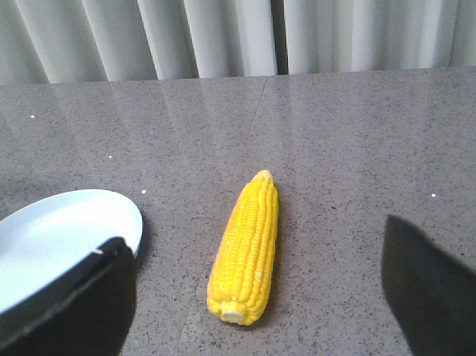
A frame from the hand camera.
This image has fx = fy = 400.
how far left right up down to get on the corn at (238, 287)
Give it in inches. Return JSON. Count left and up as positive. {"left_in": 0.6, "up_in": -5.3}
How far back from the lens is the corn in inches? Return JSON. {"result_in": 12.2}
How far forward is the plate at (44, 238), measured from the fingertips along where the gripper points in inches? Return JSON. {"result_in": 11.0}
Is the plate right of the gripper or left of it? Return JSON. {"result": "left"}
